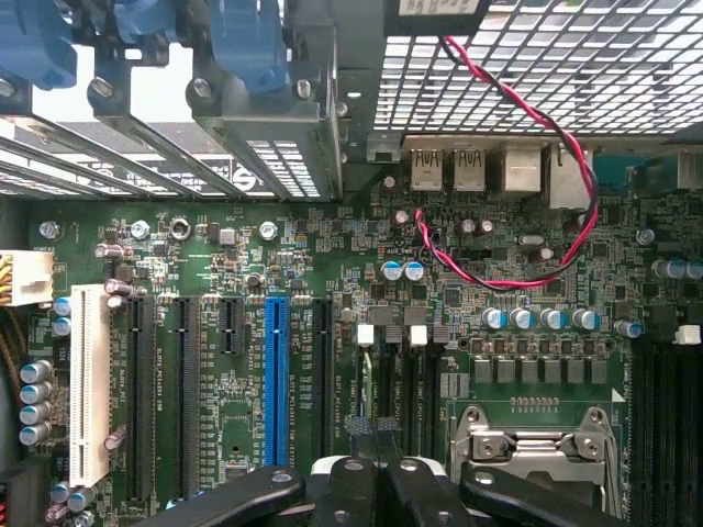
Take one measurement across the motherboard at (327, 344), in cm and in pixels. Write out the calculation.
Physical size: about 27.7 cm
Opposite edges: (29, 349), (632, 339)
Size in the image = sqrt((632 - 29)^2 + (349 - 339)^2) = 603 px
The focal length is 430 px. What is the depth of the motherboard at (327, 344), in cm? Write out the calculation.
Depth = focal length * physical size / size in the image = 430 * 27.7 / 603 = 19.8 cm
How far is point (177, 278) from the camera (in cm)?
19.7
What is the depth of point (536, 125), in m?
0.151
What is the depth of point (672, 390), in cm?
19.3
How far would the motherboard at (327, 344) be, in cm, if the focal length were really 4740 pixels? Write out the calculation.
Depth = focal length * physical size / size in the image = 4740 * 27.7 / 603 = 217.7 cm
